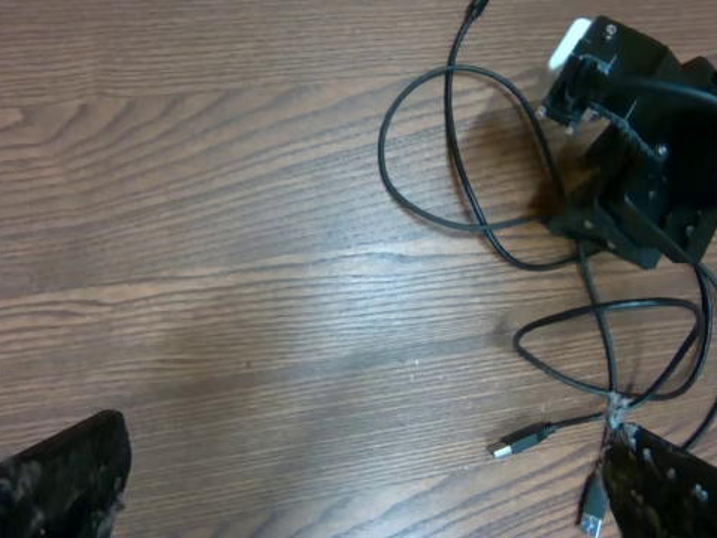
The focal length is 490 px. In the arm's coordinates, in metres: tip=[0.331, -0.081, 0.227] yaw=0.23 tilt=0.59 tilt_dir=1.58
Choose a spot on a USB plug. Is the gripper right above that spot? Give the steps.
USB plug: at (523, 440)
Going straight down, the gripper lands at: (320, 360)
Gap right in the image ≈ 0.142 m
Gap up in the image ≈ -0.054 m
Image right, in the arm's axes = (cos(yaw), sin(yaw)) = (cos(0.23), sin(0.23)) = (0.974, 0.228)
Image up, in the arm's axes = (-sin(yaw), cos(yaw)) = (-0.228, 0.974)
Move = gap right × image right + gap up × image up = 0.142 × (0.974, 0.228) + (-0.054) × (-0.228, 0.974) = (0.151, -0.020) m
Target = tip + move = (0.331, -0.081) + (0.151, -0.020) = (0.482, -0.101) m
Distance to move = √(0.151² + (-0.020)²) = 0.152 m
Lined up (within 0.02 m)? 0.152 ≥ 0.02, so no
